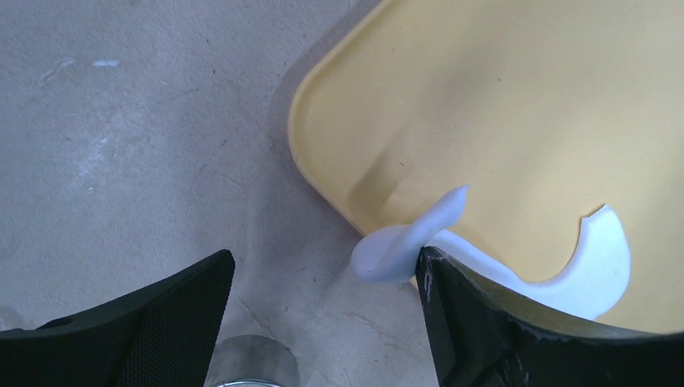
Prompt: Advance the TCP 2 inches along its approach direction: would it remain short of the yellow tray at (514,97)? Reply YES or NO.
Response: YES

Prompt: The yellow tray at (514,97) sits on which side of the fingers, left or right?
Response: Right

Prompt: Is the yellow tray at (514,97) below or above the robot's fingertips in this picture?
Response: Above

